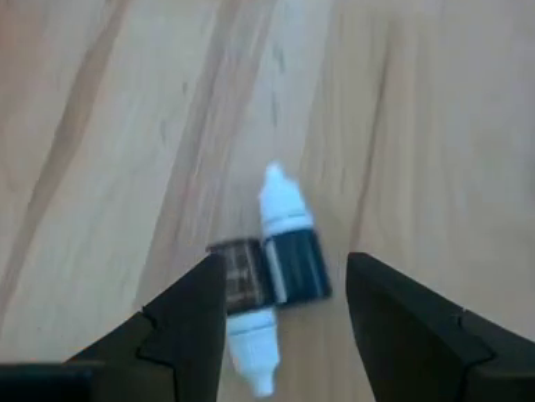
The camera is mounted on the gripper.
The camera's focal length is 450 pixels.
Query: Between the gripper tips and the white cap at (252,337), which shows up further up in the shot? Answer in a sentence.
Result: In the shot, the gripper tips appear further up.
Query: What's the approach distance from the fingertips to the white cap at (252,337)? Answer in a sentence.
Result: I'd say 0.015 m.
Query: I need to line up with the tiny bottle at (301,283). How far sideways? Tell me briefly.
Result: Looks like 0.008 m right.
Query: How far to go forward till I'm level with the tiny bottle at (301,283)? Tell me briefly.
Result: Around 0.024 m forward.
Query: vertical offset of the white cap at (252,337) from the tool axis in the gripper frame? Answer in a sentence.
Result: It's 0.033 m down in the gripper's frame.
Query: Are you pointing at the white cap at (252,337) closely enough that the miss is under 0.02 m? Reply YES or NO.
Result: NO
